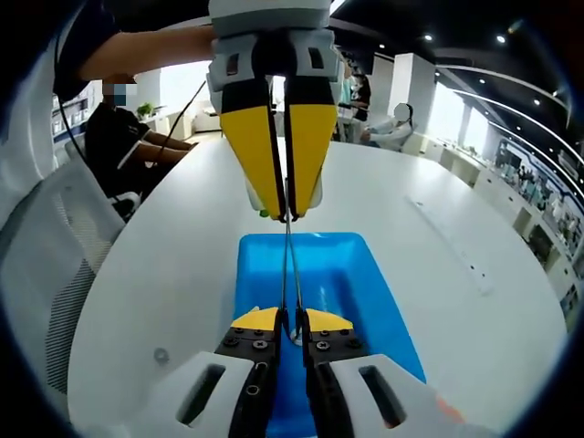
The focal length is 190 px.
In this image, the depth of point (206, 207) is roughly 0.30 metres.
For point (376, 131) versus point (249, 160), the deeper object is point (376, 131).
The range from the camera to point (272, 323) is 0.09 metres.
